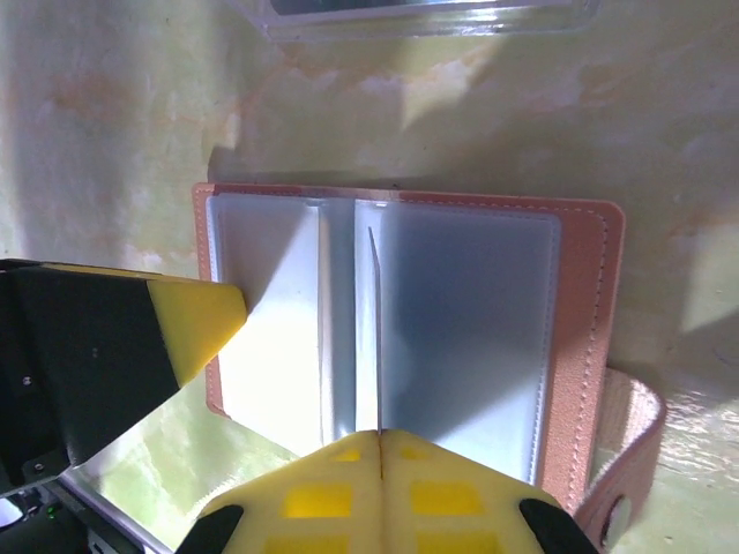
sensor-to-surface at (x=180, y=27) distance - 17.9 cm
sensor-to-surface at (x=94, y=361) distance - 12.8 cm
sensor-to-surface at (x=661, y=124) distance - 9.7 cm
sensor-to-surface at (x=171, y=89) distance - 19.0 cm
